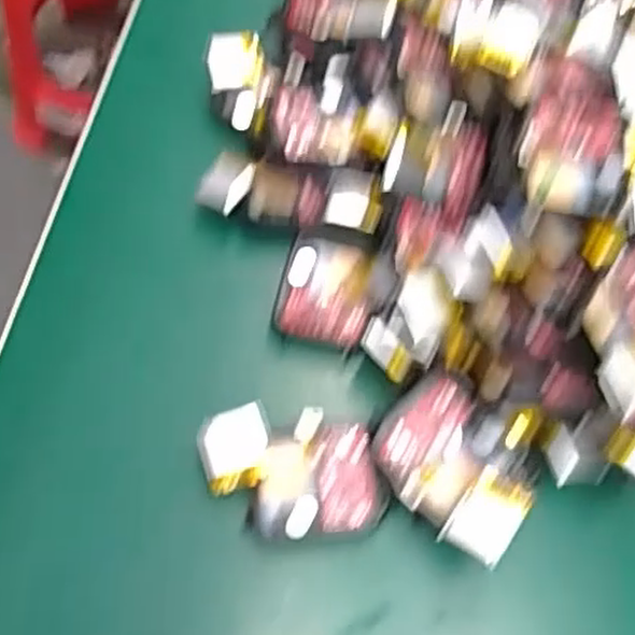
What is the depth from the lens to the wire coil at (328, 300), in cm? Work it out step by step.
Edge pixels: (338, 242), (315, 344)
Real size parallel to the image plane ≈ 4.0 cm
Size in pixels = √((338 - 315)² + (344 - 242)²) = 105 px
Focal length ≈ 800 px
Depth = focal length · real size / size in pixels = 800 · 4.0 / 105 = 30.5 cm
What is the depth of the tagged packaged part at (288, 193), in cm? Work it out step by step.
Edge pixels: (199, 182), (382, 207)
Real size parallel to the image plane ≈ 7.2 cm
Size in pixels = √((382 - 199)² + (207 - 182)²) = 185 px
Depth = focal length · real size / size in pixels = 800 · 7.2 / 185 = 31.1 cm
